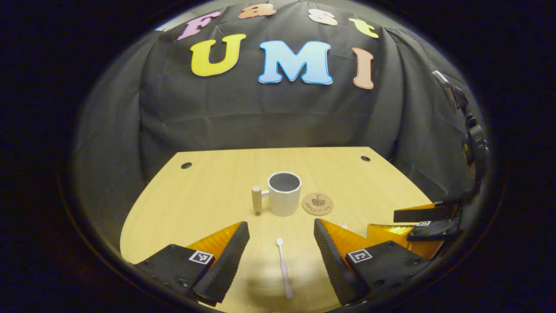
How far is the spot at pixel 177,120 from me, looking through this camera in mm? about 626 millimetres
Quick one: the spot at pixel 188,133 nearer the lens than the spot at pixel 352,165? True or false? false
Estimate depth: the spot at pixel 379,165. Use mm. about 567 millimetres
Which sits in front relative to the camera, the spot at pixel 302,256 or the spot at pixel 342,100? the spot at pixel 302,256
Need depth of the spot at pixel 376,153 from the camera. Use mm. about 685 millimetres
